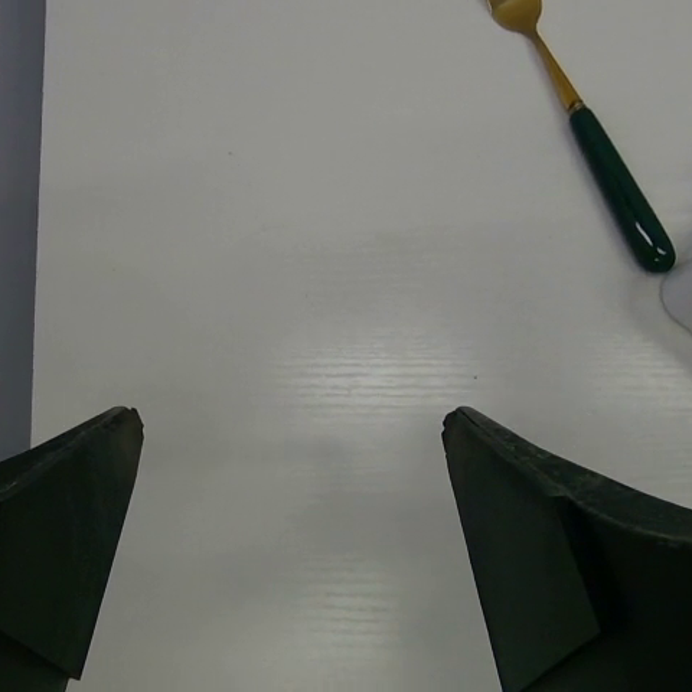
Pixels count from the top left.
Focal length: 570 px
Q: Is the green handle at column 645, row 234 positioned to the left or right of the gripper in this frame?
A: right
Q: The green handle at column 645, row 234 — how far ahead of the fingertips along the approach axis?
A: 11.4 cm
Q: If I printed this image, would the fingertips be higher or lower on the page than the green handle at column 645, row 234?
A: lower
